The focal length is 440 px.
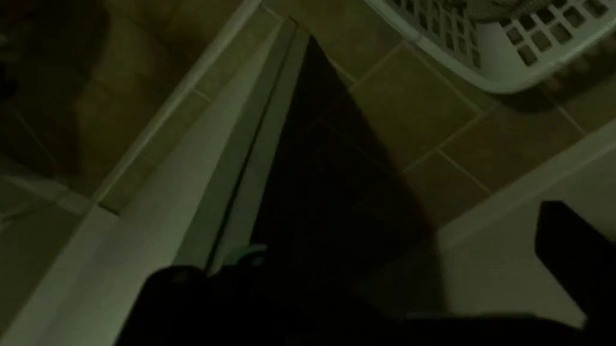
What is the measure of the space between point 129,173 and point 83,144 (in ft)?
0.73

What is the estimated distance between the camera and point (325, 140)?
1245mm

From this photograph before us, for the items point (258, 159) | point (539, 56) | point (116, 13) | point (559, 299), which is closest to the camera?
point (258, 159)

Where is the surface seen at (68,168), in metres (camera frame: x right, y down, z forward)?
(-0.805, -0.017, 1.554)

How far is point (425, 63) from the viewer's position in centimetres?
106.0

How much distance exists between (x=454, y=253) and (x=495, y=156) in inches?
13.04

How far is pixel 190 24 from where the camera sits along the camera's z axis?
1.17 metres

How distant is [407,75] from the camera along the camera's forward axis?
108.5cm

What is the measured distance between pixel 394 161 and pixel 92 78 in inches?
35.56

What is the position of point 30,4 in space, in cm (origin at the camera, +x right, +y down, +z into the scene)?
(-68.3, -41.9, 113.2)

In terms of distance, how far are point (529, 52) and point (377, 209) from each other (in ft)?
2.30

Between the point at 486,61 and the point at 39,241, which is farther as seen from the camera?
the point at 39,241

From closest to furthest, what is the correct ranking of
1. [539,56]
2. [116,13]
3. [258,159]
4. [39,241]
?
[258,159], [539,56], [116,13], [39,241]

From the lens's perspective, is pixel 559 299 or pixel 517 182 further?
pixel 517 182

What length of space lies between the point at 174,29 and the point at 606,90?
3.678ft

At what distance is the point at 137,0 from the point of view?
3.746 feet

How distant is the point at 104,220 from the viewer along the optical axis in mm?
1393

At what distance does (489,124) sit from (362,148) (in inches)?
13.83

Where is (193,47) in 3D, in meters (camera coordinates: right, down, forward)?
(-0.308, -0.340, 1.208)

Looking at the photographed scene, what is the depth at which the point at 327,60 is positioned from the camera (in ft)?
3.54

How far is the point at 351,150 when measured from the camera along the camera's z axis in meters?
1.26

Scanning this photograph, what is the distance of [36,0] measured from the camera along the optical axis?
1.14 m
